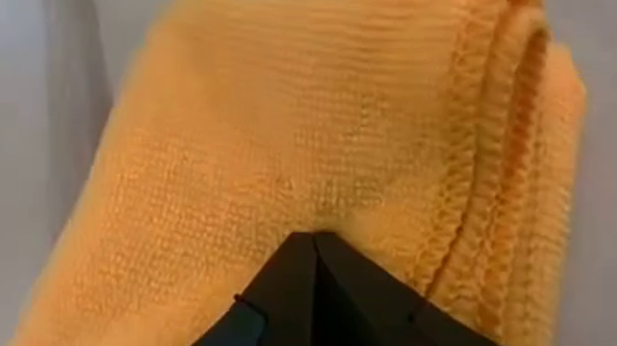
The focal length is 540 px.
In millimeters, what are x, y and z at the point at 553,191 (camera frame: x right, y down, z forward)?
(45, 3, 102)

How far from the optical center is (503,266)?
0.321ft

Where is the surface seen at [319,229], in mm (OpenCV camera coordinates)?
(2, 12, 111)

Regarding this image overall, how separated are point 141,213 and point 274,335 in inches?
2.74

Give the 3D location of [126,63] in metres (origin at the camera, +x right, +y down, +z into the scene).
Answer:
(-0.054, -0.032, 0.153)

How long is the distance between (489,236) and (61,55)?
13.8 centimetres

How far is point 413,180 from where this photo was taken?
0.104 metres

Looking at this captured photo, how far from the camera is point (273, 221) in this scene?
0.114 metres

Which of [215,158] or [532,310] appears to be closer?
[532,310]

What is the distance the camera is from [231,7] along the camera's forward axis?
0.421 ft

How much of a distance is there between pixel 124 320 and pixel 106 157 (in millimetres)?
41

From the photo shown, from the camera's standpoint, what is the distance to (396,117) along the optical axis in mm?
105

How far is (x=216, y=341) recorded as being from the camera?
0.062 m

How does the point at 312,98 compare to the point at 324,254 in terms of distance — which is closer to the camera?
the point at 324,254

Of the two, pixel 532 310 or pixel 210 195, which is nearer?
pixel 532 310

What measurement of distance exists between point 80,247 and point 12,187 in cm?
4.3

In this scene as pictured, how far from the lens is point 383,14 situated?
0.354 feet

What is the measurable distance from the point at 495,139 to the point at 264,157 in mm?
48

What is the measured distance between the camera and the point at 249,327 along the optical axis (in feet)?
0.217

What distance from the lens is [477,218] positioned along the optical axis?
0.100 metres
